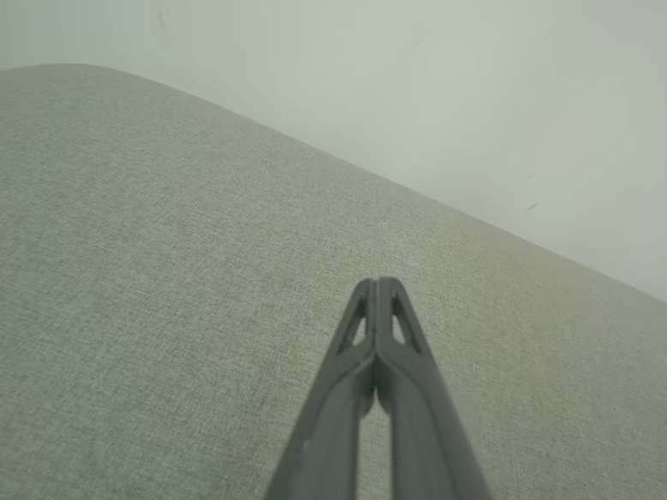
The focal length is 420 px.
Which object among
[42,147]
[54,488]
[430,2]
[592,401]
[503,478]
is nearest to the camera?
[54,488]

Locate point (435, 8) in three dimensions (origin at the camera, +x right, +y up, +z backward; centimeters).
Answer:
(12.7, 29.9, -51.7)

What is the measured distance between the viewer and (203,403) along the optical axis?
0.18m

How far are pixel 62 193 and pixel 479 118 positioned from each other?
502 millimetres

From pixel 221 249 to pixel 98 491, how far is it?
13.9 centimetres

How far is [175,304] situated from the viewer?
0.21 metres

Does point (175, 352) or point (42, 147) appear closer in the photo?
point (175, 352)

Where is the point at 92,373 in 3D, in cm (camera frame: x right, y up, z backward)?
(-9.9, -5.1, -17.4)

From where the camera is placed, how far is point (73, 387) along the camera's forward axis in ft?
0.55

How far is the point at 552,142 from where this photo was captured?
0.57 m

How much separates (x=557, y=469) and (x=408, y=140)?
48.3 centimetres

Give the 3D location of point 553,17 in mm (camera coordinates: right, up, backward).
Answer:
(272, 288, -499)

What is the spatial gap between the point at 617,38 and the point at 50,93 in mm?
619

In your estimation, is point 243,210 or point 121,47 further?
point 121,47

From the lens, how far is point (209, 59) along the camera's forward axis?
588 millimetres

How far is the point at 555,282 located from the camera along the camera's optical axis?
1.248 ft

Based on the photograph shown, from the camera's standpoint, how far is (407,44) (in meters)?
0.54

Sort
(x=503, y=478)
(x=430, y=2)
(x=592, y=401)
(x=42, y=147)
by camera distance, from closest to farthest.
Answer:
(x=503, y=478), (x=592, y=401), (x=42, y=147), (x=430, y=2)

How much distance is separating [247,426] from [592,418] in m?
0.21

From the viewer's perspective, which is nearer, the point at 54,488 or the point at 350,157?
the point at 54,488

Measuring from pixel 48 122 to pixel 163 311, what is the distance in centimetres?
20.3

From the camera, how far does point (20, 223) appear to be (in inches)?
8.84

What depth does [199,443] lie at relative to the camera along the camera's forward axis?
0.17 m
